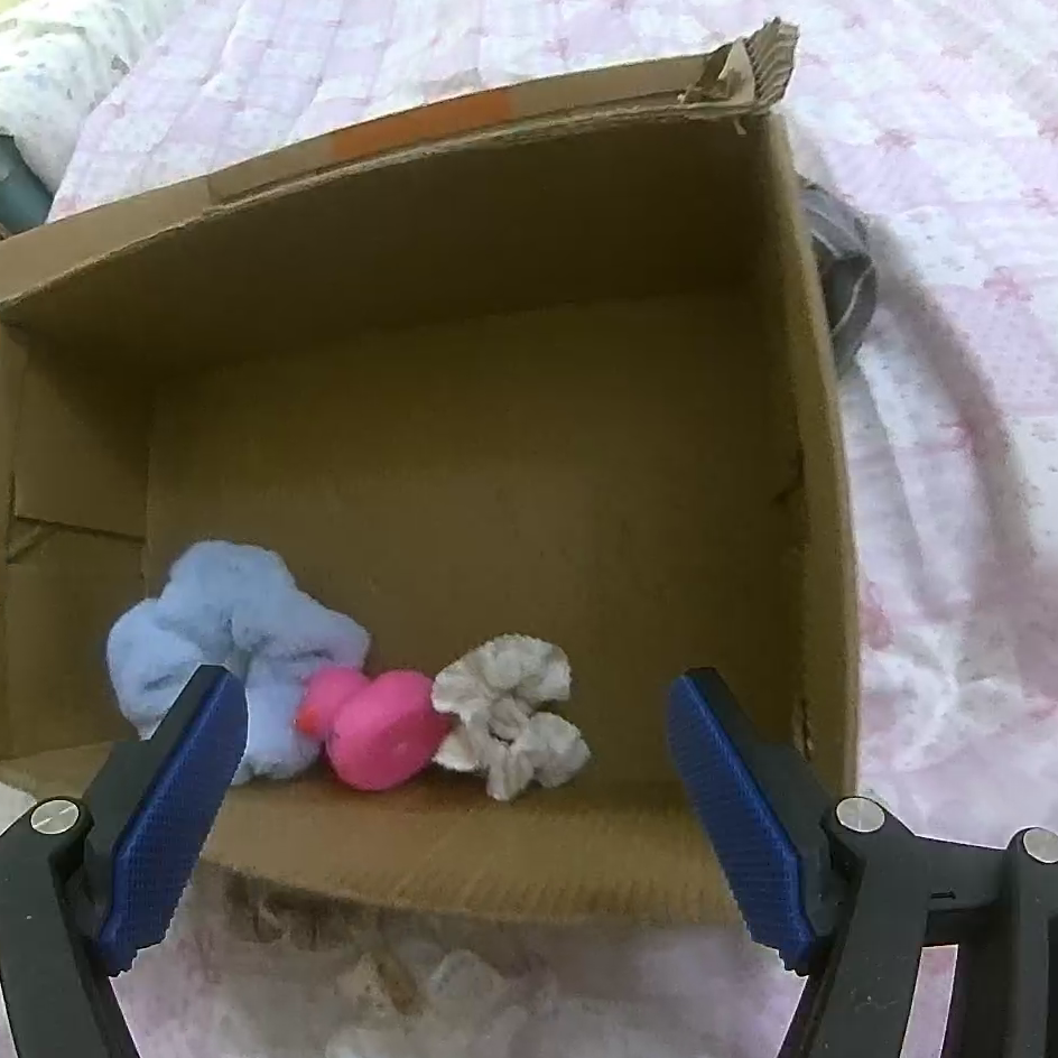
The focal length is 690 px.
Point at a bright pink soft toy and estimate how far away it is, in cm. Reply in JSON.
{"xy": [383, 726], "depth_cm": 20.7}
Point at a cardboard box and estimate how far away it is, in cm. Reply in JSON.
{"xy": [489, 356], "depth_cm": 25.6}
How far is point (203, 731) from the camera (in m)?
0.095
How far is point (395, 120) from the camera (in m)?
0.321
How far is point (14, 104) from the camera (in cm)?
43.6
